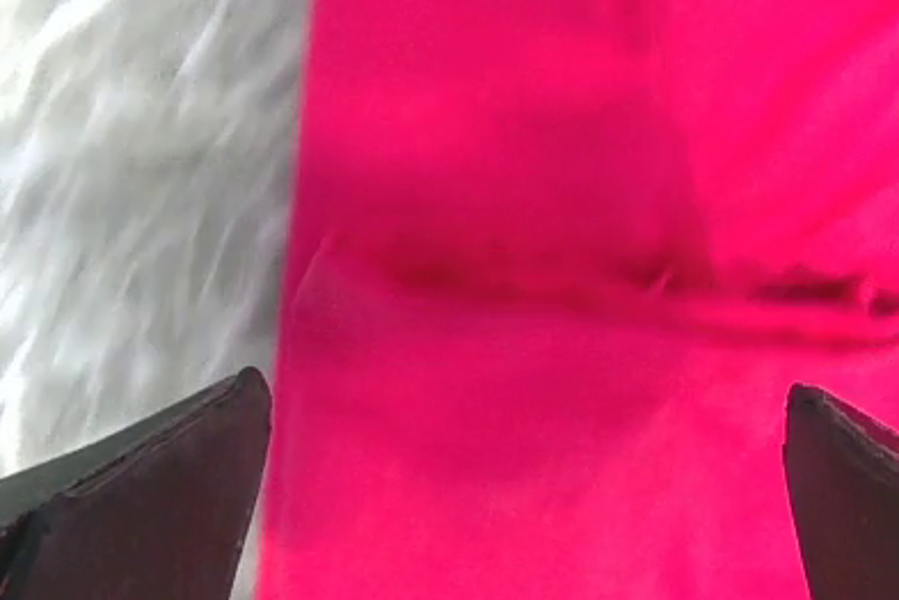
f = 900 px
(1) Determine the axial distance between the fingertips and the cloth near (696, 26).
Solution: about 103 mm
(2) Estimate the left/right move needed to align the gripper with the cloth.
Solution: 37 mm right
